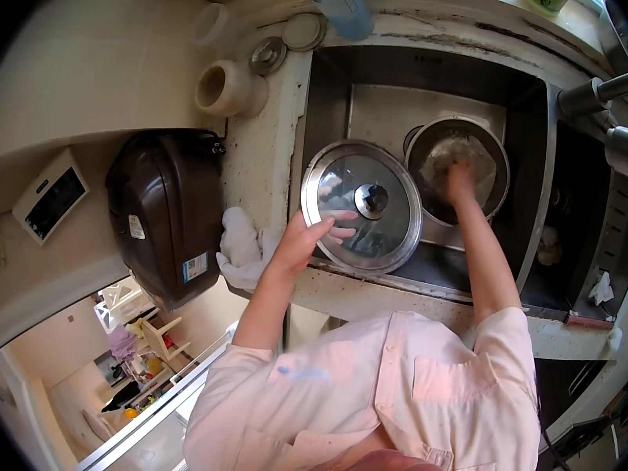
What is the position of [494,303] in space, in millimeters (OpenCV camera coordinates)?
(244, 92, 249)

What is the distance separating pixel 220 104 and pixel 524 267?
1.851 feet

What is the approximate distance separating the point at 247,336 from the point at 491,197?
553 mm

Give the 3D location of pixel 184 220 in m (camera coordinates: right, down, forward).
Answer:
(-0.212, -0.026, 0.353)

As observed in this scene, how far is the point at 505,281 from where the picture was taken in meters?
0.252

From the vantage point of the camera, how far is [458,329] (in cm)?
36.5

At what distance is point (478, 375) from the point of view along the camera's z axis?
18.5cm

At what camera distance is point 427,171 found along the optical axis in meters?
0.481

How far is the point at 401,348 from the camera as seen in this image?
266 mm

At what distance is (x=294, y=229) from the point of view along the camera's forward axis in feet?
1.102

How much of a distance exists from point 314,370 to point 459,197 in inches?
14.38

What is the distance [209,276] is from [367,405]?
0.397 meters

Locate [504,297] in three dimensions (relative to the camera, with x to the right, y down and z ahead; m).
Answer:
(0.258, 0.084, 0.242)

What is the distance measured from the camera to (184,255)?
37.5 centimetres

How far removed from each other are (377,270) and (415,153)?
275 millimetres

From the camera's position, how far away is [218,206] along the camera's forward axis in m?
0.448

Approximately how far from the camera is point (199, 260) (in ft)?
1.374
